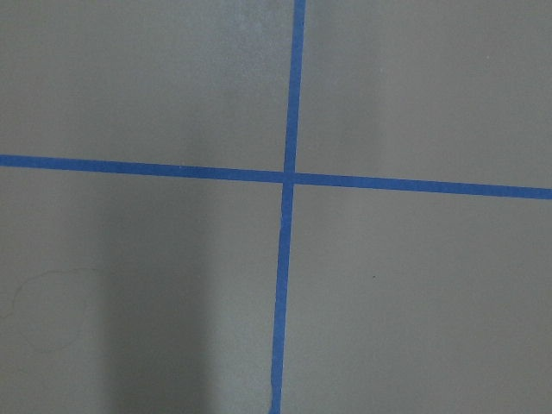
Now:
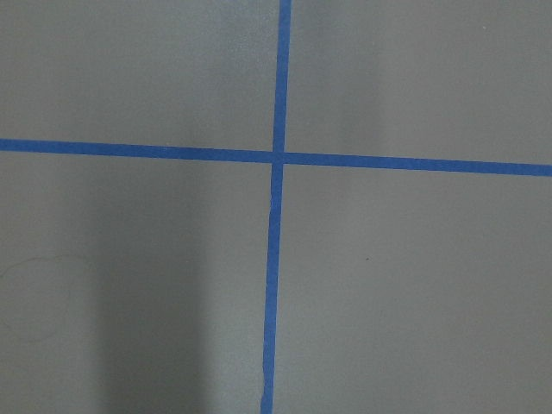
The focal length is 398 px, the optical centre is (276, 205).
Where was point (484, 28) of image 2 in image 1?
[485, 58]
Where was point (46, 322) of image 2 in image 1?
[60, 334]
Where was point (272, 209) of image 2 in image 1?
[282, 227]
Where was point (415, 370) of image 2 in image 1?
[417, 384]
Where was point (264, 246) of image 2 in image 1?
[274, 262]
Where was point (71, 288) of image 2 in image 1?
[86, 301]
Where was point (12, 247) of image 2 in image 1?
[29, 260]
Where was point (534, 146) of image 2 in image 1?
[531, 170]
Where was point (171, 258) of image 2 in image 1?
[184, 273]
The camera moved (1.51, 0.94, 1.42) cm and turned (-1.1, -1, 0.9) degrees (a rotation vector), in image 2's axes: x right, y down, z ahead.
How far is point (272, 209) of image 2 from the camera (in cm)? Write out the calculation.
In image 1: (282, 227)
Lens distortion: small
Without the rotation = (282, 227) rotated by (1.1, 1, -0.9) degrees = (289, 219)
Parallax in x = 289 - 272 = 17 px
Pixels from centre = 289 - 276 = 13 px
Depth = (focal length × move right - pixels from centre × move ahead) / parallax = (398 × 1.51 - 13 × 1.42) / 17 = (600.98 - 18.46) / 17 = 582.52 / 17 = 34.3 cm
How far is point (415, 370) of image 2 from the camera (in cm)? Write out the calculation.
In image 1: (417, 384)
Lens distortion: small
Without the rotation = (417, 384) rotated by (1.1, 1, -0.9) degrees = (426, 374)
Parallax in x = 426 - 415 = 11 px
Pixels from centre = 426 - 276 = 150 px
Depth = (focal length × move right - pixels from centre × move ahead) / parallax = (398 × 1.51 - 150 × 1.42) / 11 = (600.98 - 213) / 11 = 387.98 / 11 = 35.3 cm
